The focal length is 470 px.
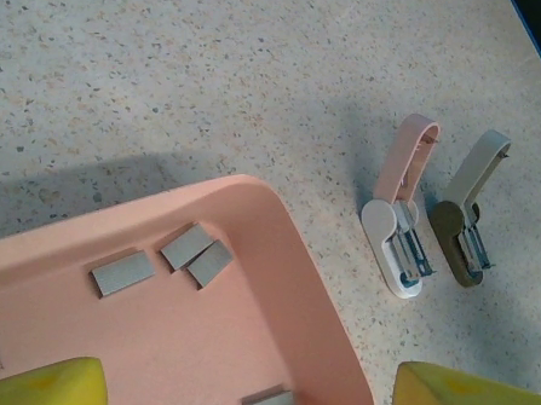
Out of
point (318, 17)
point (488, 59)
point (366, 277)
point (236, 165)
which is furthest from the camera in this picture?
point (488, 59)

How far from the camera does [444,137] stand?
0.421 m

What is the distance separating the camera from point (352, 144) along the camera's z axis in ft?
1.119

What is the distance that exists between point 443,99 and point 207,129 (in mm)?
270

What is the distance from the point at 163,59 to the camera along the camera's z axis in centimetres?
26.8

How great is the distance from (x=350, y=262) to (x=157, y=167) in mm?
133

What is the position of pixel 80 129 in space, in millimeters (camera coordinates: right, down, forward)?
(-91, -35, 221)

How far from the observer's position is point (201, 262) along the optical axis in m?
0.226

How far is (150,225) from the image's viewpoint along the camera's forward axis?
8.02 inches

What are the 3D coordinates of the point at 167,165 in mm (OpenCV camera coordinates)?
(-53, -19, 242)

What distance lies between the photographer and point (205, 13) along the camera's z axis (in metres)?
0.302

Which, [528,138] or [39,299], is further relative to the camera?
[528,138]

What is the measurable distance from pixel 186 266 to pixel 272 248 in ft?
0.139

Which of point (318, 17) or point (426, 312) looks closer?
point (426, 312)

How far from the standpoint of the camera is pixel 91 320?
19.0 cm

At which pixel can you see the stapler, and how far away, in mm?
(396,226), 297 mm

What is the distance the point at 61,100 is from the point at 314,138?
6.38 inches

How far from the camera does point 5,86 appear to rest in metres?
0.207
